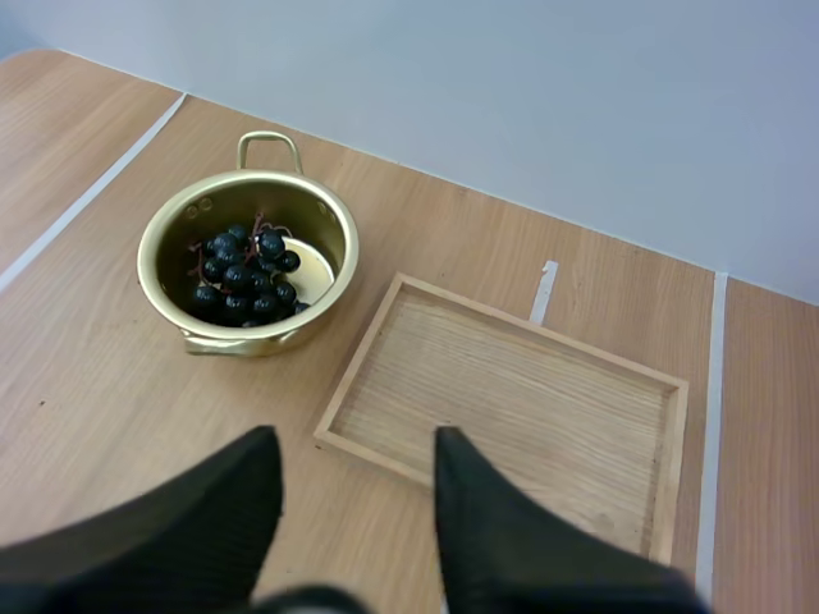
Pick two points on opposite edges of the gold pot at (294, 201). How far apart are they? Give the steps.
Real size ≈ 16.5 cm
Opposite edges: (174, 324), (329, 190)
Size in the image = √((329 − 174)² + (324 − 190)²) = 205 px
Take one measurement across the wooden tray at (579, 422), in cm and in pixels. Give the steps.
Real size ≈ 26.3 cm
Opposite edges: (353, 357), (679, 479)
Size in the image = √((679 − 353)² + (479 − 357)²) = 348 px
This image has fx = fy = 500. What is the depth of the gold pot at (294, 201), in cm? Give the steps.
Distance from the camera = focal length × real size ÷ size in the image = 500 × 16.5 ÷ 205 = 40.2 cm
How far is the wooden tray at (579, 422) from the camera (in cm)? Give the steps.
Distance from the camera = focal length × real size ÷ size in the image = 500 × 26.3 ÷ 348 = 37.8 cm
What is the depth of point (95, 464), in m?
0.362
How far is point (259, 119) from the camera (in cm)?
56.0
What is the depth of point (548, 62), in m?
0.394
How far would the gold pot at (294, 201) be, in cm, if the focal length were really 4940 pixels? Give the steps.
Distance from the camera = focal length × real size ÷ size in the image = 4940 × 16.5 ÷ 205 = 397.6 cm
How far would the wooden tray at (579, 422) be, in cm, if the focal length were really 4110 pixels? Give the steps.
Distance from the camera = focal length × real size ÷ size in the image = 4110 × 26.3 ÷ 348 = 310.6 cm
